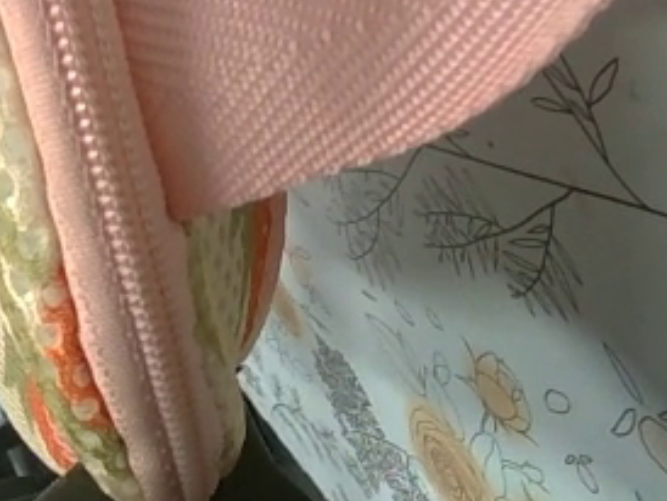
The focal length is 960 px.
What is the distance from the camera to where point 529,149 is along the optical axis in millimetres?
135

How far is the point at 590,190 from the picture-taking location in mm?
126

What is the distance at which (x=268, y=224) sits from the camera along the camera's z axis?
0.123 m

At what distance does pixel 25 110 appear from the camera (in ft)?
0.245

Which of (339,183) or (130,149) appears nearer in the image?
(130,149)

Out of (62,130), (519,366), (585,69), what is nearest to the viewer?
(62,130)

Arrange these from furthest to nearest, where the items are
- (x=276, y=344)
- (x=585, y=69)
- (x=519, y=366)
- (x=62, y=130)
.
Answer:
(x=276, y=344) → (x=519, y=366) → (x=585, y=69) → (x=62, y=130)

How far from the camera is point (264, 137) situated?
0.080m

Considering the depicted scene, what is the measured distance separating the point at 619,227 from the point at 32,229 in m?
0.076

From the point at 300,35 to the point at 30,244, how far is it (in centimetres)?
2.8

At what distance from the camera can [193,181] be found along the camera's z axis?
0.082 m

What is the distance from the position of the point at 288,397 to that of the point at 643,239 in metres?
0.274

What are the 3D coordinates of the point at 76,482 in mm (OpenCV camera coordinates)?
(-26, 24, 95)

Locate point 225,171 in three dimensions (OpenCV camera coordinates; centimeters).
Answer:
(-0.9, -0.7, 8.2)

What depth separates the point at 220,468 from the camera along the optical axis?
0.094 m

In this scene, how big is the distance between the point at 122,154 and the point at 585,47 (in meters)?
0.061

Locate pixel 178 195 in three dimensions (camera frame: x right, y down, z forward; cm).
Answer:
(-1.4, -0.5, 8.3)

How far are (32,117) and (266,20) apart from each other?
0.067 feet

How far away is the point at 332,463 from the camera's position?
0.357 m

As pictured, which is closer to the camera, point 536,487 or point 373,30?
point 373,30

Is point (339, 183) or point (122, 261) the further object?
point (339, 183)

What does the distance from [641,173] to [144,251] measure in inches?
2.47

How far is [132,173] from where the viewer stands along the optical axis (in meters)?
0.077
